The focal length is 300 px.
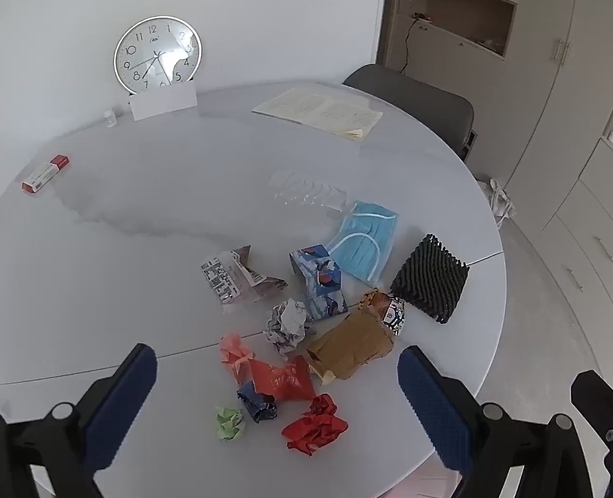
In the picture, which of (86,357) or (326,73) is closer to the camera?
(86,357)

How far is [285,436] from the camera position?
0.266m

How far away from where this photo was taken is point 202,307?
35.7 cm

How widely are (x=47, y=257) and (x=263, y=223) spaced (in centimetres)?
40.0

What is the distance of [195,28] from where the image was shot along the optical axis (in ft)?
2.056

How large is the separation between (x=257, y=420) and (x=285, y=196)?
0.353m

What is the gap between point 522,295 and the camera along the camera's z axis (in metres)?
1.340

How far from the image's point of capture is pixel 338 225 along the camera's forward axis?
47.0 cm

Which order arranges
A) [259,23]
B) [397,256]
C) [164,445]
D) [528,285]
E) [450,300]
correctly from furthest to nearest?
1. [528,285]
2. [259,23]
3. [397,256]
4. [450,300]
5. [164,445]

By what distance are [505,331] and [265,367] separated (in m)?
1.408

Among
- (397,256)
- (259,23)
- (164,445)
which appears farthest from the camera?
(259,23)

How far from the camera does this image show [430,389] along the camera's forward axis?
83 mm

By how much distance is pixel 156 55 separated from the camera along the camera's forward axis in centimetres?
62.3

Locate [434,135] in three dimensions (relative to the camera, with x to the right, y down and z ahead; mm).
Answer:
(361, -316, 730)

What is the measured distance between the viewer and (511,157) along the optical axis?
1.558m

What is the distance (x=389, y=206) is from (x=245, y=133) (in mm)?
364

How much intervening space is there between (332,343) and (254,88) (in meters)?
0.830

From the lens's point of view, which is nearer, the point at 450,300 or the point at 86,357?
the point at 86,357

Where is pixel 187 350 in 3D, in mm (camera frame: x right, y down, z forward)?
(-141, 121, 318)

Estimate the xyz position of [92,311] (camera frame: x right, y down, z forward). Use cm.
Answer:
(-30.0, 8.4, 33.1)

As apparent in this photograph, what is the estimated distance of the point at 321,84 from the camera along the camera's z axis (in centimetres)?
88.8

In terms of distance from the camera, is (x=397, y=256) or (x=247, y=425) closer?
(x=247, y=425)

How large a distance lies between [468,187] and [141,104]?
0.867 metres
